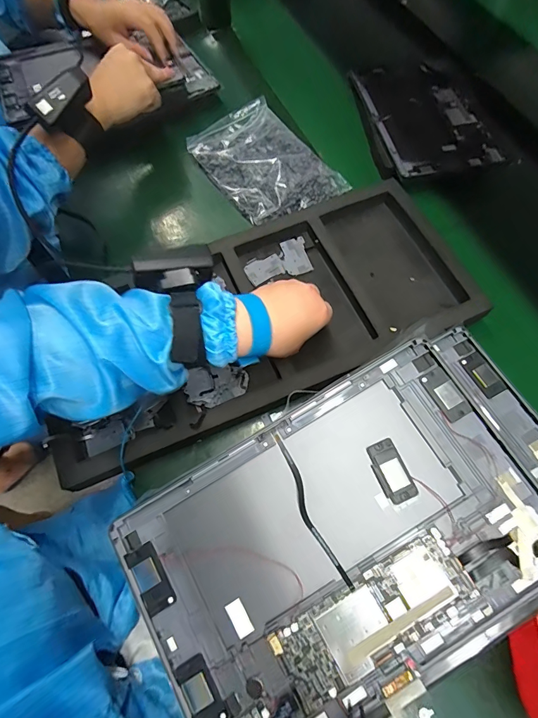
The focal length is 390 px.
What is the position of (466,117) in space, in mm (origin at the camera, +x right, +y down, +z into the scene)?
(290, -355, 571)

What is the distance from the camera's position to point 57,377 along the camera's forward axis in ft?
0.939

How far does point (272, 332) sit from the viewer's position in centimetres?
34.7

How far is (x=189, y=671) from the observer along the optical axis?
23.6 cm

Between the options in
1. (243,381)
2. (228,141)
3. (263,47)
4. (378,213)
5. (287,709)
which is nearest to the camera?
(287,709)

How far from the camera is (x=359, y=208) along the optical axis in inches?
19.90

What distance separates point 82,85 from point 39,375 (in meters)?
0.338

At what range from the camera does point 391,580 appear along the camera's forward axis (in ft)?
0.793

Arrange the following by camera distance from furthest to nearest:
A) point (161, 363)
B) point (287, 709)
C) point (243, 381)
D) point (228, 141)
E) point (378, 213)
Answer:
point (228, 141)
point (378, 213)
point (243, 381)
point (161, 363)
point (287, 709)

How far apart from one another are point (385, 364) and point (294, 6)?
98.4 cm

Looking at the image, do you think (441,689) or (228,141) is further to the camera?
(228,141)

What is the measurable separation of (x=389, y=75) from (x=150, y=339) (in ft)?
1.953

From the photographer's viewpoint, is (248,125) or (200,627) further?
(248,125)

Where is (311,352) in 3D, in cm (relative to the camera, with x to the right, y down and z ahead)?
(4.7, -0.7, 43.2)

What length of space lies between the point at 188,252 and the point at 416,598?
309 mm

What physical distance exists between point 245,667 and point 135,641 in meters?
0.205

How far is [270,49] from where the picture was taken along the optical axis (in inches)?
28.10

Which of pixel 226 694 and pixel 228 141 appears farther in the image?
pixel 228 141

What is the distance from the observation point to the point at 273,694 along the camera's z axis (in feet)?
0.755

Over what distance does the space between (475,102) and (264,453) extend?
2.058ft

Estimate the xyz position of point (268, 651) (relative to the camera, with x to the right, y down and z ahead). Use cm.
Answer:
(-0.1, 17.8, 23.7)

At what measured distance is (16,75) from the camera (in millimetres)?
577

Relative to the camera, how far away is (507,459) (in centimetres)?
25.6
